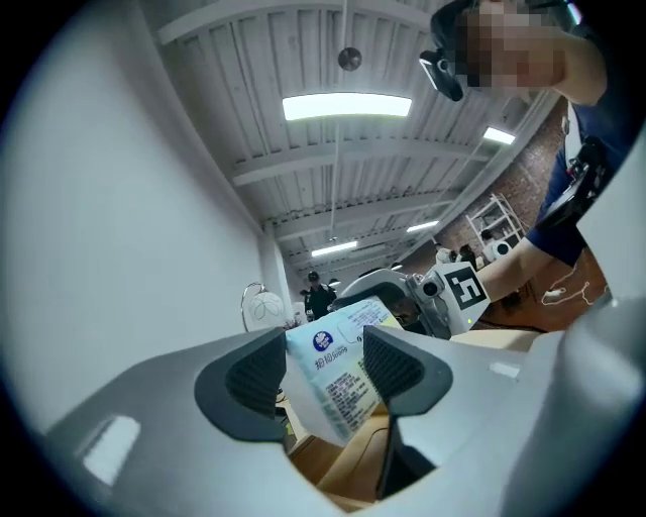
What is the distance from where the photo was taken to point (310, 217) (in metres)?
2.913

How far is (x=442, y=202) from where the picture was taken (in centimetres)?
298.7

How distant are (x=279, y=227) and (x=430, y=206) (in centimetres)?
337.6

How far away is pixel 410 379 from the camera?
5.1 cm

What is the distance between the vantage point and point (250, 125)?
4.261 ft

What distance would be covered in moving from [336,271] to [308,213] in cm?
208.7

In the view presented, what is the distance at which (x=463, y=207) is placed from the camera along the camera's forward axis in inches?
119.21

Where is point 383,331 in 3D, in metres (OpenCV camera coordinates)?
(0.031, 0.040, 0.073)

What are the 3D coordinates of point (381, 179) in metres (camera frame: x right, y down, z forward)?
(1.001, -1.376, 2.452)

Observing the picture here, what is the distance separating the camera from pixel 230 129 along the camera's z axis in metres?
1.253

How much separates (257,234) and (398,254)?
4.027 meters

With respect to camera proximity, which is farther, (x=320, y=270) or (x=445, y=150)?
(x=320, y=270)

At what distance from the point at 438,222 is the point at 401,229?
1.179 metres

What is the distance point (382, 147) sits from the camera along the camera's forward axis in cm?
170.4

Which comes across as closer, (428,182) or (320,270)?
(428,182)

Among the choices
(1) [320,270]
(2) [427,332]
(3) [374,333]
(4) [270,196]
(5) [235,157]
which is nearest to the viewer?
(3) [374,333]

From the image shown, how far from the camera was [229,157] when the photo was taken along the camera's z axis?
1.551 metres
